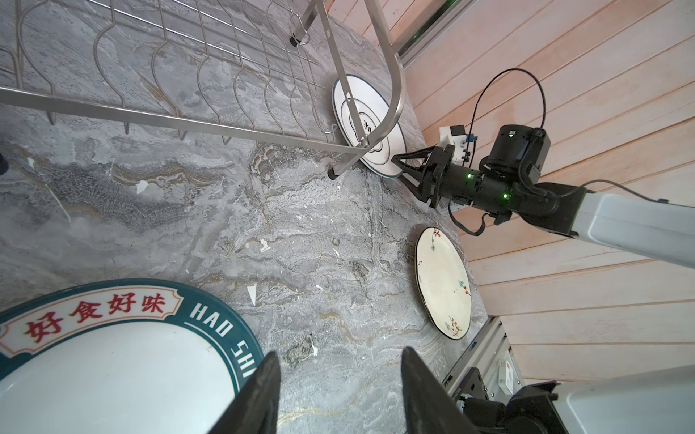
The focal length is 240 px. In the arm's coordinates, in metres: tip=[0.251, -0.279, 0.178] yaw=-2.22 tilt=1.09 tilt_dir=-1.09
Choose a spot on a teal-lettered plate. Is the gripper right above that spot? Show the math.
Teal-lettered plate: pixel (129, 354)
Going straight down, the gripper lands at: (217, 360)
Error right in the image ≈ -0.059 m
Error up in the image ≈ 0.004 m
Image right, in the arm's axes = (cos(yaw), sin(yaw)) = (cos(-2.22), sin(-2.22)) = (-0.605, -0.797)
Image up, in the arm's axes = (-sin(yaw), cos(yaw)) = (0.797, -0.605)
Move = error right × image right + error up × image up = -0.059 × (-0.605, -0.797) + 0.004 × (0.797, -0.605) = (0.039, 0.045) m
Goal = tip + move = (0.251, -0.279) + (0.039, 0.045) = (0.290, -0.234) m
Distance to move = √(0.039² + 0.045²) = 0.060 m
Lined up (within 0.02 m)? 0.060 ≥ 0.02, so no
